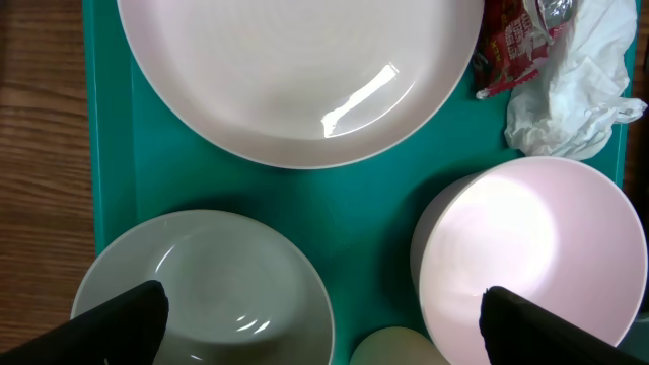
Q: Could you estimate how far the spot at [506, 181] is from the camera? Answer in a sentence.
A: Measured from the camera, the spot at [506, 181] is 0.196m away.
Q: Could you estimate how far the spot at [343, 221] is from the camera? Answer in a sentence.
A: Measured from the camera, the spot at [343, 221] is 0.198m away.
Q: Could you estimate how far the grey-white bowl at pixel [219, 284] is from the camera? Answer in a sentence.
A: Measured from the camera, the grey-white bowl at pixel [219, 284] is 0.193m away.
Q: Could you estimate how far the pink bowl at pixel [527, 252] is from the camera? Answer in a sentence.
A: Measured from the camera, the pink bowl at pixel [527, 252] is 0.207m away.
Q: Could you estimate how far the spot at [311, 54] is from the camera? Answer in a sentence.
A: Measured from the camera, the spot at [311, 54] is 0.185m away.
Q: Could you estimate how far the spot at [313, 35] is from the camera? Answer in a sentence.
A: Measured from the camera, the spot at [313, 35] is 0.184m away.
